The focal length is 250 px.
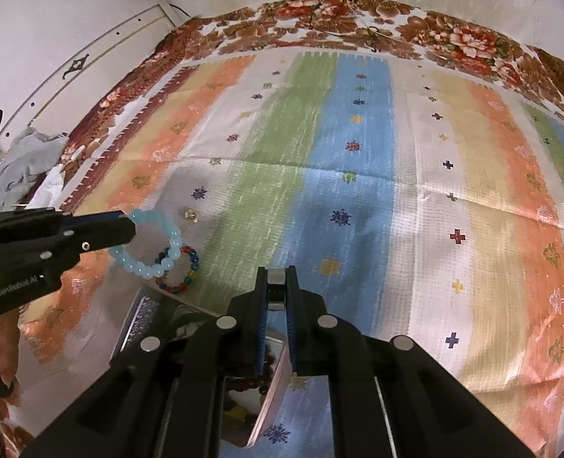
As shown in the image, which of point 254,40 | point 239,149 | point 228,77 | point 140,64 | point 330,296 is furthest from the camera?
point 140,64

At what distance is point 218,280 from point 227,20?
104.8 cm

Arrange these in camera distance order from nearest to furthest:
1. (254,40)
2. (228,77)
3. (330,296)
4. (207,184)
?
(330,296), (207,184), (228,77), (254,40)

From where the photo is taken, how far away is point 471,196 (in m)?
0.252

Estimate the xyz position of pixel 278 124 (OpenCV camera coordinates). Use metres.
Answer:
(-0.006, -0.169, 0.372)

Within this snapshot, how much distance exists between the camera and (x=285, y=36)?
59.9cm

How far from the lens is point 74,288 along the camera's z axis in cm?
26.6

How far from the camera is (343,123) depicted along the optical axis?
34.9cm

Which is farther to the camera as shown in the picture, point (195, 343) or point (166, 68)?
point (166, 68)

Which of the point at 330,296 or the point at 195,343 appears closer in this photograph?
the point at 195,343

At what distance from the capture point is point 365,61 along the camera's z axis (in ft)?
1.502

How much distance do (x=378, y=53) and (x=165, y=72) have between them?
2.181 ft

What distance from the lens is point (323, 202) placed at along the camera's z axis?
0.287 m

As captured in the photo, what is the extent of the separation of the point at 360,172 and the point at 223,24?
0.917m

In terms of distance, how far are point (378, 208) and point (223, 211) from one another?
7.49 inches

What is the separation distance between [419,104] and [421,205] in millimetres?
232

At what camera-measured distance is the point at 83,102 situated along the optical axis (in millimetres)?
617

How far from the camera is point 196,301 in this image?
0.829 feet

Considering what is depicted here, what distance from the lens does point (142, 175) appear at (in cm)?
37.1

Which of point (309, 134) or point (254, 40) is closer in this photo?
point (309, 134)

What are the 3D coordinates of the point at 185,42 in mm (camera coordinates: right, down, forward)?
(-394, -760, 725)

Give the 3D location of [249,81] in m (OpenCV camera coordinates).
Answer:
(-0.072, -0.325, 0.469)

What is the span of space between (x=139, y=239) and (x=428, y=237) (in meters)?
0.368
